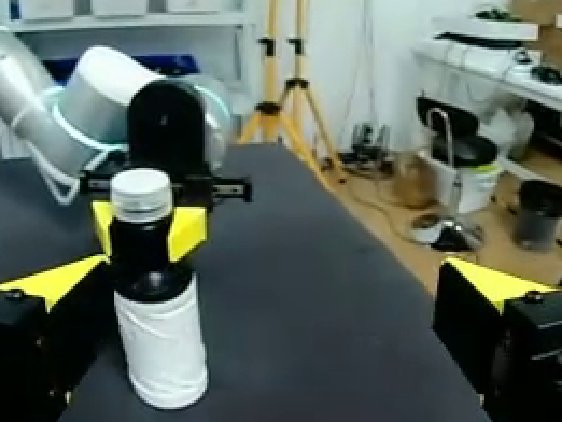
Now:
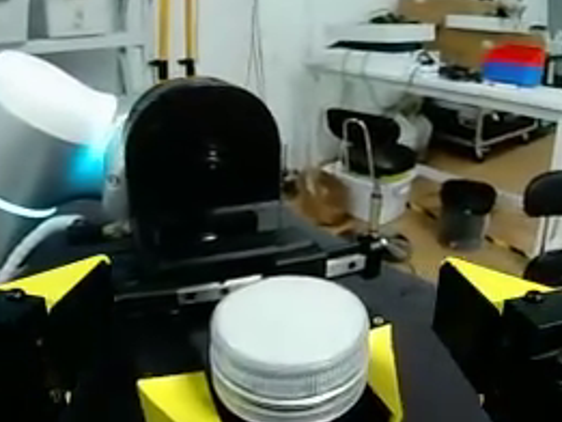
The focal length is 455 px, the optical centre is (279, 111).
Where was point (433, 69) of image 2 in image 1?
[526, 69]
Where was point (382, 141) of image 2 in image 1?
[464, 133]
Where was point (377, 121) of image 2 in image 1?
[460, 114]
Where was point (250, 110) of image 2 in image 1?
[184, 102]
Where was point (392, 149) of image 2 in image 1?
[475, 142]
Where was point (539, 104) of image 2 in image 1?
out of view
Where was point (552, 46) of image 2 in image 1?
out of view
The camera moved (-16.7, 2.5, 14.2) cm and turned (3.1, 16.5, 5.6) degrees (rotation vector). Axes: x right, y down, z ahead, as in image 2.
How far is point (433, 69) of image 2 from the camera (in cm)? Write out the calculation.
Same point in image 1: (526, 69)
Lens distortion: too large to triangulate
Depth ≈ 207.1 cm
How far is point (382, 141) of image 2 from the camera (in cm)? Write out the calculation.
Same point in image 1: (464, 133)
Lens distortion: too large to triangulate
Depth ≈ 167.7 cm
